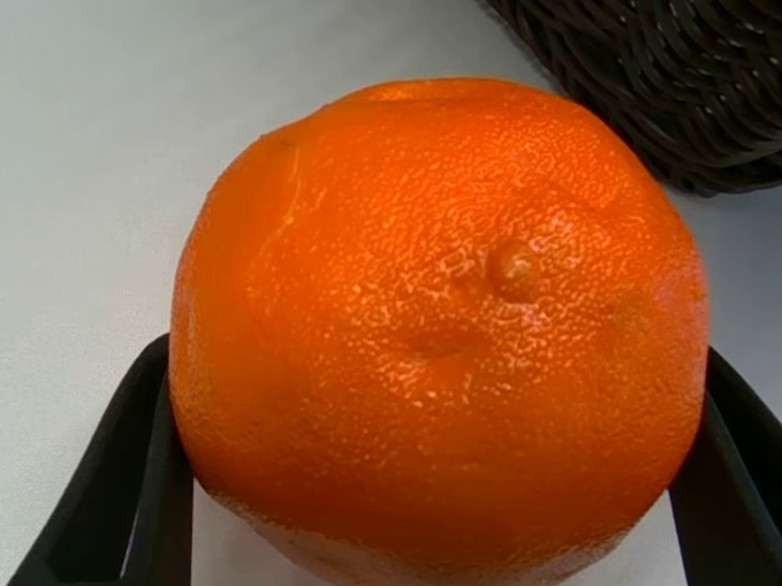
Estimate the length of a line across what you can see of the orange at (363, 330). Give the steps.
Real size ≈ 6.5 cm
Endpoints: (171, 315), (705, 357)
Size in the image = √((705 - 171)² + (357 - 315)²) = 536 px
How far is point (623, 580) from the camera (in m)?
0.152
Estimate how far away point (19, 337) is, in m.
0.146
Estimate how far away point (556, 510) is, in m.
0.080
